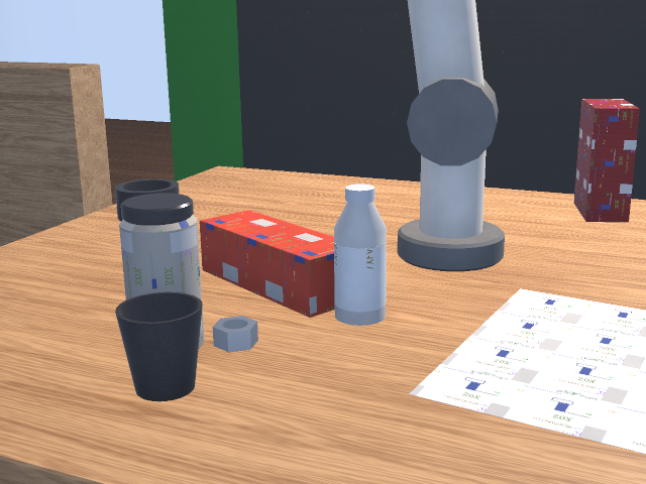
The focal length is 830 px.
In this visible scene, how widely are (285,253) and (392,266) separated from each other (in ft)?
0.64

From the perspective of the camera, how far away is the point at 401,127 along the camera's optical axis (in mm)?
1596

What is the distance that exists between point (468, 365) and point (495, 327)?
98 millimetres

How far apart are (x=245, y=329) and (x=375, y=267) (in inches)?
5.79

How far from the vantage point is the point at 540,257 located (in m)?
1.06

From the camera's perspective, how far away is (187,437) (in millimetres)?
641

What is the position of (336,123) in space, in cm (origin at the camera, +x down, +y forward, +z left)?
(-23.7, 164.9, -2.7)

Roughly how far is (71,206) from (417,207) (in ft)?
5.66

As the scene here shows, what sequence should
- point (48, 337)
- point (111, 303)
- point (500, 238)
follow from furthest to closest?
point (500, 238) > point (111, 303) > point (48, 337)

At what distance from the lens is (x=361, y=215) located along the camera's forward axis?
0.83m

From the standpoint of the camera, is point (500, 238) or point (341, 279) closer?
point (341, 279)

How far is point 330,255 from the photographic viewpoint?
87.2 centimetres

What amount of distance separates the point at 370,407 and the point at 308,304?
0.21 metres

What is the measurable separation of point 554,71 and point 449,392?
0.91m

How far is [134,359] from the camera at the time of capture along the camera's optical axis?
2.254 feet

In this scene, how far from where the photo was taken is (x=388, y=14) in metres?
1.55

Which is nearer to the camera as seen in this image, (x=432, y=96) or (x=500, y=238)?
(x=432, y=96)

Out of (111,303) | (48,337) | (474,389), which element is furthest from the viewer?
(111,303)

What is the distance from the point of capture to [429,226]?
1.03 metres

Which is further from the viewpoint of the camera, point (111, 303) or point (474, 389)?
point (111, 303)

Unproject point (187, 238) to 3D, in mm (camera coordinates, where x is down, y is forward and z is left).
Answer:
(-3, 748, 123)

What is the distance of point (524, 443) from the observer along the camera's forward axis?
626 millimetres

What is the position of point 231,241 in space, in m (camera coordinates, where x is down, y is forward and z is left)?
(-0.001, 0.960, 0.106)
